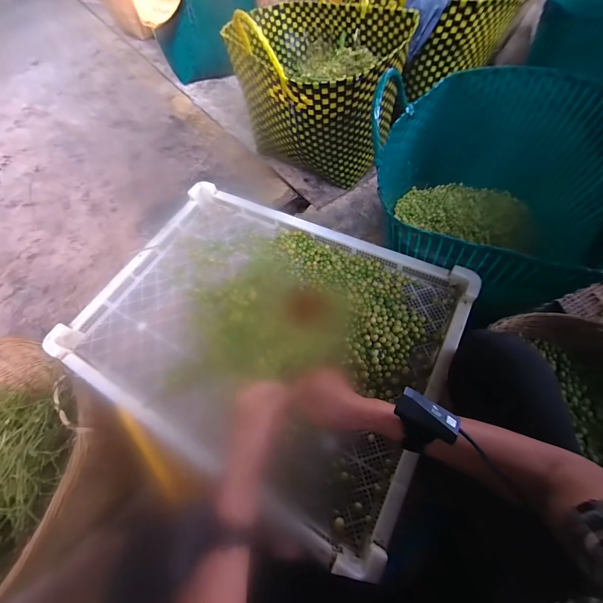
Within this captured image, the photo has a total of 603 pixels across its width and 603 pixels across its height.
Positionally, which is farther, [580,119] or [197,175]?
[197,175]

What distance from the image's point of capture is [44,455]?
57.9 centimetres

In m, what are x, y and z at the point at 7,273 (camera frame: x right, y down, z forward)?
(-1.199, -0.114, 1.138)

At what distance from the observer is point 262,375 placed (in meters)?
0.567

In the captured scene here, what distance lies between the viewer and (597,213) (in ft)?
2.247

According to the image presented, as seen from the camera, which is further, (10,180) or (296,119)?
(10,180)

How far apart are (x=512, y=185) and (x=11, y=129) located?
2.558m

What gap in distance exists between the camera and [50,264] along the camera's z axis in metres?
1.127

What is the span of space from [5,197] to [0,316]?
2.377 feet

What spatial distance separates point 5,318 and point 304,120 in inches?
50.55

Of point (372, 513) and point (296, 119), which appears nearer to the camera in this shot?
point (372, 513)

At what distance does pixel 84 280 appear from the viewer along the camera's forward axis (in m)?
1.053

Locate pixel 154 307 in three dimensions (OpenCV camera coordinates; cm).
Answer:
(-37.1, 1.6, 70.5)

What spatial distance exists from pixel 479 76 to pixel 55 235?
1.662 metres

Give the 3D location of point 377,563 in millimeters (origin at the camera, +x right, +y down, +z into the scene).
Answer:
(109, 375, 400)

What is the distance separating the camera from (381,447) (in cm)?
45.6

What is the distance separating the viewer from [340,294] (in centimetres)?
62.7

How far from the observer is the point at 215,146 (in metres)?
1.347

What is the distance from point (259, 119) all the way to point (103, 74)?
5.144ft

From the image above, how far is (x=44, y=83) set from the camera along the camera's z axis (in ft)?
6.089

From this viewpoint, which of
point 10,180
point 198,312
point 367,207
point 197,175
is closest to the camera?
point 198,312

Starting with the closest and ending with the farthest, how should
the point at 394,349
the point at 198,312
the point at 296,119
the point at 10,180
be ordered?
1. the point at 394,349
2. the point at 198,312
3. the point at 296,119
4. the point at 10,180

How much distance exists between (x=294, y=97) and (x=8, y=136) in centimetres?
187.2
